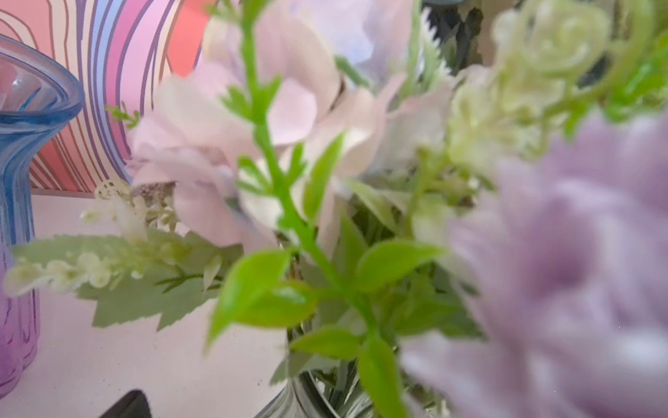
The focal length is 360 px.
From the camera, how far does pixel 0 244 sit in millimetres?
198

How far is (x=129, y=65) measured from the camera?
0.45 meters

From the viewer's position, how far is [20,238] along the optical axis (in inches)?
8.28

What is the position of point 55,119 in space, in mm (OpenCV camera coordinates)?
(-138, -41, 171)

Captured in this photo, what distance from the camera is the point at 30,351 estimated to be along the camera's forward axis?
265mm

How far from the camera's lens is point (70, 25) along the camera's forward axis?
39.0cm

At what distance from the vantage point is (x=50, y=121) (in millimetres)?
168

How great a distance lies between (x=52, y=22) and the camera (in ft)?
1.24

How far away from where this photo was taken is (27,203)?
0.21 m

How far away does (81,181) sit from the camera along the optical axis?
483 mm

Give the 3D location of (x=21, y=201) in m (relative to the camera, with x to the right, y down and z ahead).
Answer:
(-0.186, -0.004, 0.205)

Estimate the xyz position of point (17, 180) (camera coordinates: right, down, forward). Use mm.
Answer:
(-177, -15, 192)
